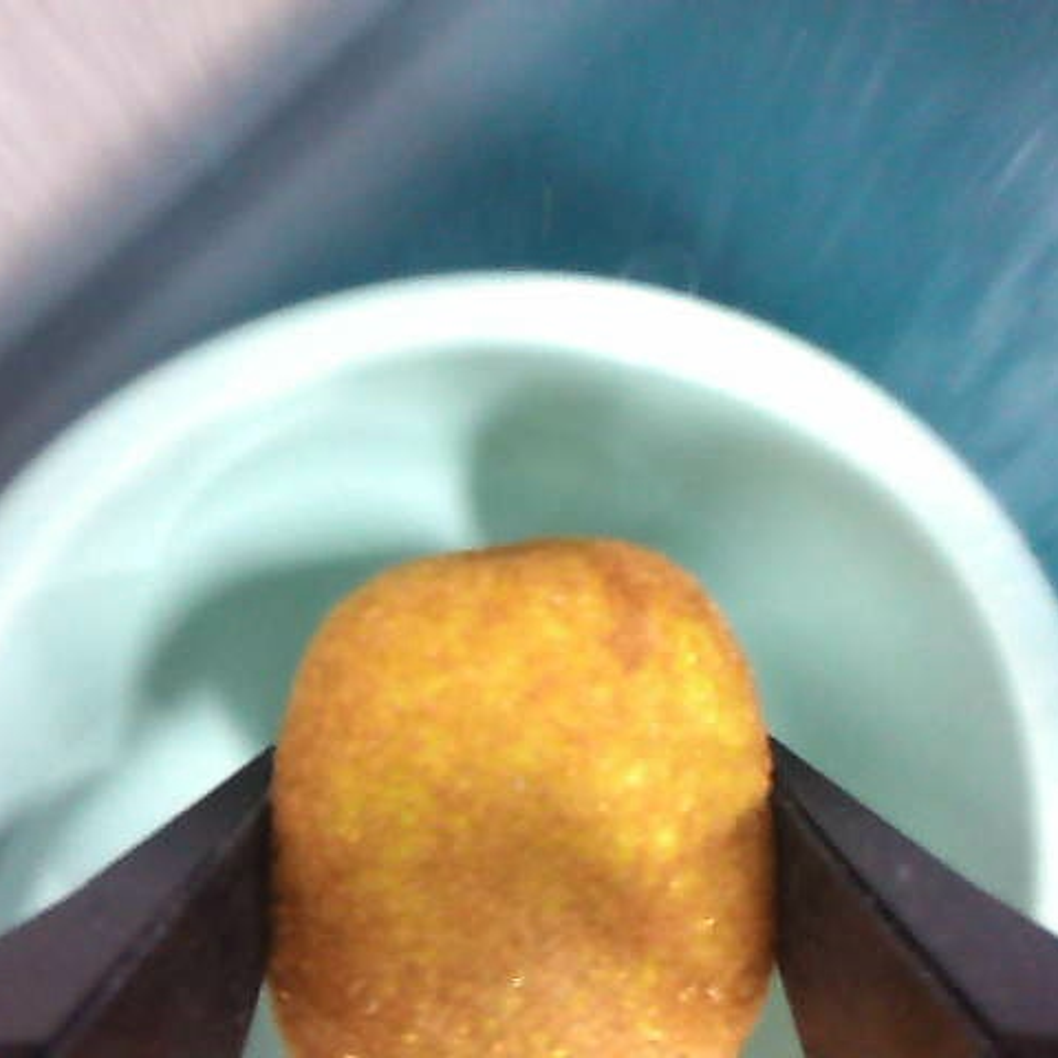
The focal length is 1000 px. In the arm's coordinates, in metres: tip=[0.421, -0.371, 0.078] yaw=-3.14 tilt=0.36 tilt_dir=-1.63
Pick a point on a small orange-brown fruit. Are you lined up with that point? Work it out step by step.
Small orange-brown fruit: at (527, 805)
Going straight down, the gripper lands at: (531, 770)
Error right in the picture ≈ -0.001 m
Error up in the picture ≈ 0.003 m
Picture right, in the arm's axes = (cos(yaw), sin(yaw)) = (cos(-3.14), sin(-3.14)) = (-1.000, -0.002)
Picture up, in the arm's axes = (-sin(yaw), cos(yaw)) = (0.002, -1.000)
Move = error right × picture right + error up × picture up = -0.001 × (-1.000, -0.002) + 0.003 × (0.002, -1.000) = (0.001, -0.003) m
New position = tip + move = (0.421, -0.371) + (0.001, -0.003) = (0.422, -0.374) m
Length of the move = √(0.001² + (-0.003)²) = 0.003 m
Lined up (within 0.02 m)? 0.003 < 0.02, so yes
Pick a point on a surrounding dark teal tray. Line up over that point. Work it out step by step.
Surrounding dark teal tray: at (1037, 245)
Going straight down, the gripper lands at: (531, 770)
Error right in the picture ≈ 0.083 m
Error up in the picture ≈ 0.075 m
Picture right, in the arm's axes = (cos(yaw), sin(yaw)) = (cos(-3.14), sin(-3.14)) = (-1.000, -0.002)
Picture up, in the arm's axes = (-sin(yaw), cos(yaw)) = (0.002, -1.000)
Move = error right × picture right + error up × picture up = 0.083 × (-1.000, -0.002) + 0.075 × (0.002, -1.000) = (-0.083, -0.075) m
New position = tip + move = (0.421, -0.371) + (-0.083, -0.075) = (0.338, -0.446) m
Length of the move = √((-0.083)² + (-0.075)²) = 0.112 m
Lined up already (within 0.02 m)? 0.112 ≥ 0.02, so no
